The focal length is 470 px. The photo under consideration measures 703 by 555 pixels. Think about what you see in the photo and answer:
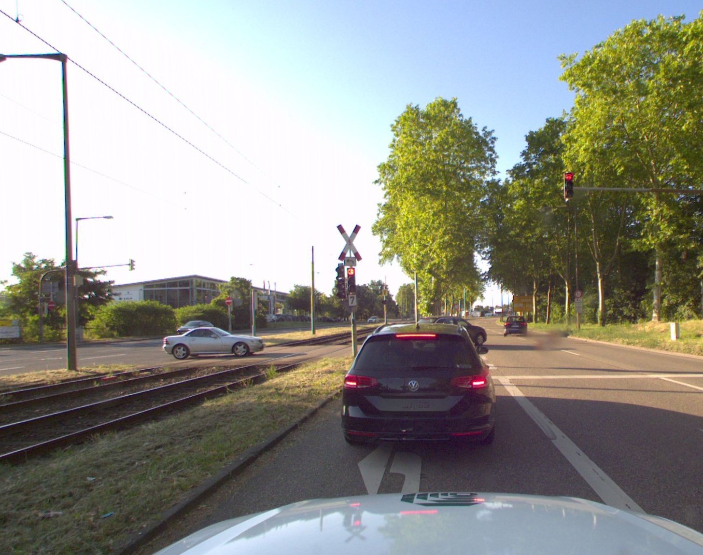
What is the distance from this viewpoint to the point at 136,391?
1188 centimetres

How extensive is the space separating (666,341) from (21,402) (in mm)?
22225

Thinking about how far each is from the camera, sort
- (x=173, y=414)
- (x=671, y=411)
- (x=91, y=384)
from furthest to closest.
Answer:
1. (x=91, y=384)
2. (x=173, y=414)
3. (x=671, y=411)

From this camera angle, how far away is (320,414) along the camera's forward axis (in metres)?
7.34

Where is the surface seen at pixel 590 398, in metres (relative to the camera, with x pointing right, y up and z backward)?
(4.36, -2.15, -7.75)

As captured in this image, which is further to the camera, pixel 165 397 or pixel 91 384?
pixel 91 384

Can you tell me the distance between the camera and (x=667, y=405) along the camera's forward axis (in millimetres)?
6872

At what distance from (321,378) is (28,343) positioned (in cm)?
3775

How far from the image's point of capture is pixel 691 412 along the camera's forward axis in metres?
6.29

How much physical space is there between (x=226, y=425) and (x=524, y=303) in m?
63.1

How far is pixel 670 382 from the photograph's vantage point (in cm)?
920

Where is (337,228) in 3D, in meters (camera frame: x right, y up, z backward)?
(-0.32, 1.57, -16.12)

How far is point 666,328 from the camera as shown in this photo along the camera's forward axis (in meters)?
23.1

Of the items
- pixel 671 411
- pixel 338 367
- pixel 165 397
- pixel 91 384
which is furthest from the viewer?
pixel 91 384

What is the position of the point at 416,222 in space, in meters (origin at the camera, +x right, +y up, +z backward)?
(6.38, 4.93, -43.31)

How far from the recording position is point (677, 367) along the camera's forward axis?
1164 centimetres

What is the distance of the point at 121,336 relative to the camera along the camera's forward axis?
5023 cm

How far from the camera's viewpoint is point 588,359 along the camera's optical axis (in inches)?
583

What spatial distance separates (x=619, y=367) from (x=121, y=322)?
4810 centimetres

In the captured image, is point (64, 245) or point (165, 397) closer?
point (165, 397)

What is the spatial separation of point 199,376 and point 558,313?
216 feet

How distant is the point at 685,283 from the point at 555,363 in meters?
30.6

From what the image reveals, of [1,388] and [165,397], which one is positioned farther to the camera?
[1,388]
